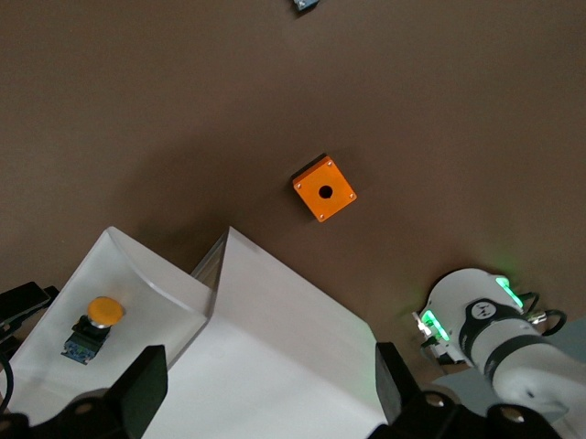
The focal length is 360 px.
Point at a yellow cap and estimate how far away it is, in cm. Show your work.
Location: (104, 311)
Endpoints: (88, 311), (123, 311)
Span in the image = 123 - 88 = 35 px
Actual span: about 3.7 cm
Depth = focal length * actual span / span in the image = 360 * 3.7 / 35 = 38.1 cm
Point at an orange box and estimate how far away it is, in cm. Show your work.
Location: (320, 185)
Endpoints: (308, 167), (339, 211)
Span in the image = sqrt((339 - 308)^2 + (211 - 167)^2) = 54 px
Actual span: about 8.5 cm
Depth = focal length * actual span / span in the image = 360 * 8.5 / 54 = 56.7 cm
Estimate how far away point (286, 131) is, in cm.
58.0
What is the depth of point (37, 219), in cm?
60.4
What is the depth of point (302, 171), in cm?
60.6
